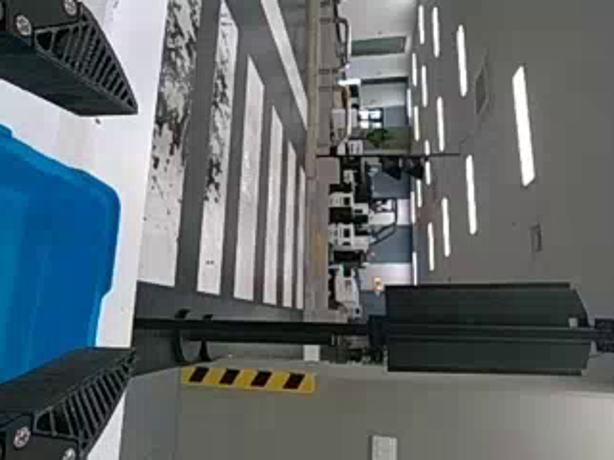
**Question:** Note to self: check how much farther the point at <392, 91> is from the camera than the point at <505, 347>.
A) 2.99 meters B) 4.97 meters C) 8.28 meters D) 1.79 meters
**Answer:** C

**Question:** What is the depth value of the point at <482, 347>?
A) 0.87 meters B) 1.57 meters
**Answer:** B

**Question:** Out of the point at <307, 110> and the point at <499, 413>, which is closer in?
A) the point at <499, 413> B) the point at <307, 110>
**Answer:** A

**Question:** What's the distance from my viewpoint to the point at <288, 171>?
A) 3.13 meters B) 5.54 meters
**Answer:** B

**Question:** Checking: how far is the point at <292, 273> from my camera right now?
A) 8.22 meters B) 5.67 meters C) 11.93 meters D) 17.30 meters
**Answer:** B

